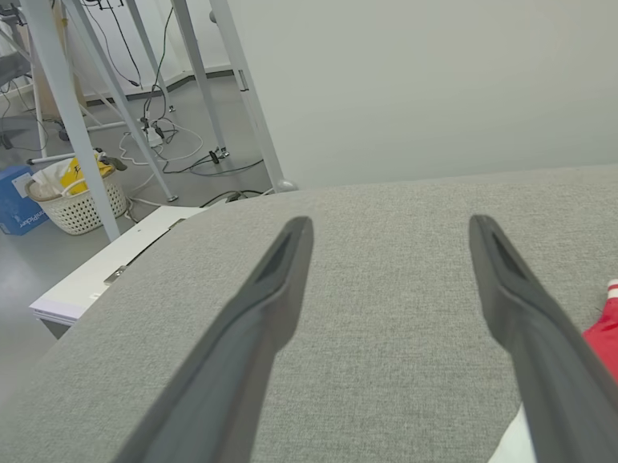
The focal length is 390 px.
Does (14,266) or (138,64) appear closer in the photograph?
(14,266)

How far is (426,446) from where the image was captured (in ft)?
0.627

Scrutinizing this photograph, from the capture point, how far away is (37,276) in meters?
1.260

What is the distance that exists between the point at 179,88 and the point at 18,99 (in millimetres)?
1015

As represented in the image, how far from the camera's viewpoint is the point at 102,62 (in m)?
1.215

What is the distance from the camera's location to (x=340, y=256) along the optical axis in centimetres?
32.8

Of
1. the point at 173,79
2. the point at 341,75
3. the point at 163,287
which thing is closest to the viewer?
the point at 163,287

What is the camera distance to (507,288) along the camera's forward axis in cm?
7.6

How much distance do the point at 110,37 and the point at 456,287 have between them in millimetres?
3006

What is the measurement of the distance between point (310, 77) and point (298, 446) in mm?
545

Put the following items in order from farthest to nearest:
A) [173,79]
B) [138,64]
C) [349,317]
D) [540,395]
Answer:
[173,79] → [138,64] → [349,317] → [540,395]

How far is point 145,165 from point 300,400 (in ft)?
5.706

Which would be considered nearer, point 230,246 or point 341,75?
point 230,246

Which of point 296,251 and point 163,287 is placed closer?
point 296,251

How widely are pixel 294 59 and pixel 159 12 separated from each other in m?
2.839

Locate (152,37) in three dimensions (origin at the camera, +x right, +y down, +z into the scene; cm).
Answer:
(-111.9, -140.7, 291.4)

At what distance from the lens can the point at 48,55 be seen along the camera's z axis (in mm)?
909

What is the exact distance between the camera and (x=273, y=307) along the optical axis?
0.081 m

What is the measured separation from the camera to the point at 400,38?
1.762ft

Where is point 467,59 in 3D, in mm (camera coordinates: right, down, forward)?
(229, -250, 523)

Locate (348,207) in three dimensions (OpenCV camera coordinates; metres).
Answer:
(0.041, -0.024, 0.399)

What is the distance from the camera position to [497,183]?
1.211ft

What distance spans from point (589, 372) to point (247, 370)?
0.185 ft
